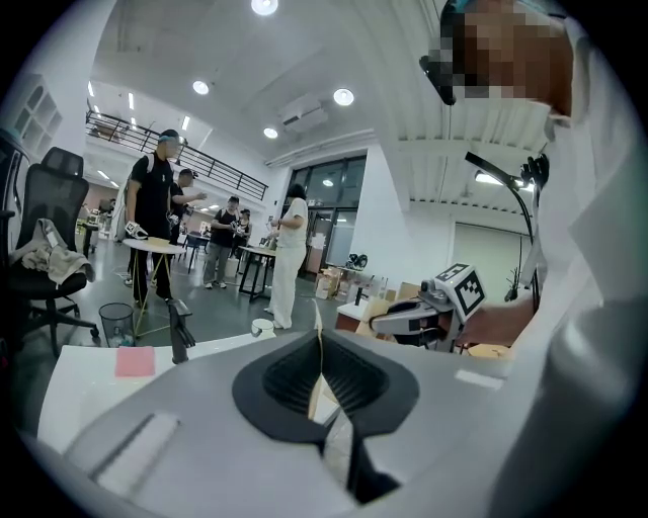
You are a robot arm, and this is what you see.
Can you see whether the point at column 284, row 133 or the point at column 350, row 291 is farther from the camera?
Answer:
Of the point at column 284, row 133 and the point at column 350, row 291, the one sitting further away is the point at column 284, row 133.
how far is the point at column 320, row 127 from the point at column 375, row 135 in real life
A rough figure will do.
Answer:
The vector from the point at column 375, row 135 to the point at column 320, row 127 has a length of 2.1 m.
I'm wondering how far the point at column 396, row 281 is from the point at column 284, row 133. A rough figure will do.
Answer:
Measured point to point, the point at column 284, row 133 and the point at column 396, row 281 are 6.6 m apart.
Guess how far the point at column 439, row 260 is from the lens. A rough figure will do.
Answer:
In camera coordinates, the point at column 439, row 260 has a depth of 2.9 m.
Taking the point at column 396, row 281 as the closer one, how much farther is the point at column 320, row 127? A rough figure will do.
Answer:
The depth of the point at column 320, row 127 exceeds that of the point at column 396, row 281 by 1.3 m.
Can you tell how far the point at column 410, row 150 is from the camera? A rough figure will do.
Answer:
The point at column 410, row 150 is at a depth of 1.6 m.
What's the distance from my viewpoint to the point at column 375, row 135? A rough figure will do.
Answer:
The scene depth at the point at column 375, row 135 is 3.7 m.
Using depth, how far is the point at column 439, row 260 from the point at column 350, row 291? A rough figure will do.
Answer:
The point at column 439, row 260 and the point at column 350, row 291 are 2.1 m apart.
